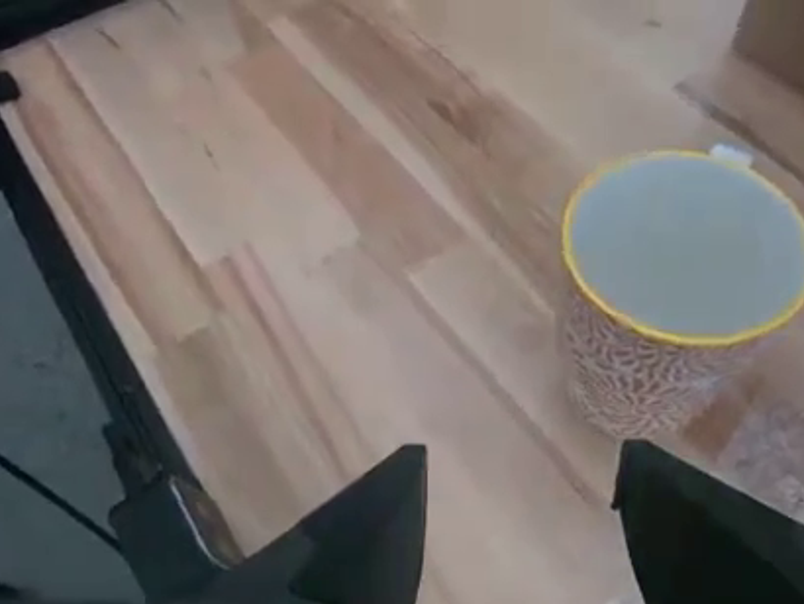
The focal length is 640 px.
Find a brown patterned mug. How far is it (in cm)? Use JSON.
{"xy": [687, 236], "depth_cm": 22.6}
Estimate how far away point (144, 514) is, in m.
0.231
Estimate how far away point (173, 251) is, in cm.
36.1
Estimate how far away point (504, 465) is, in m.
0.290
